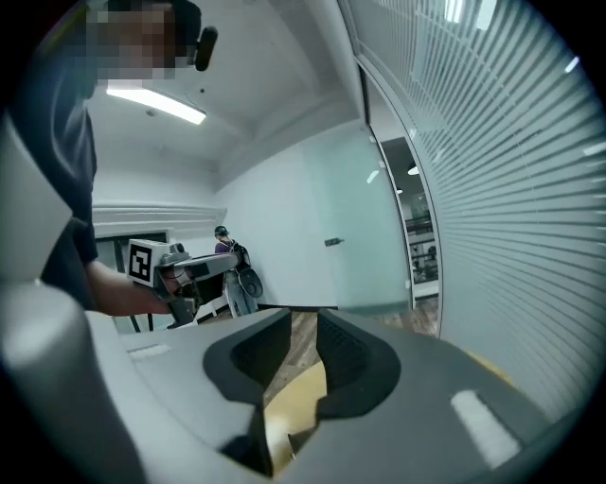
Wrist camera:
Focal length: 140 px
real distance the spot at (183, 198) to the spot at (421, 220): 3.82 m
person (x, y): (243, 299)
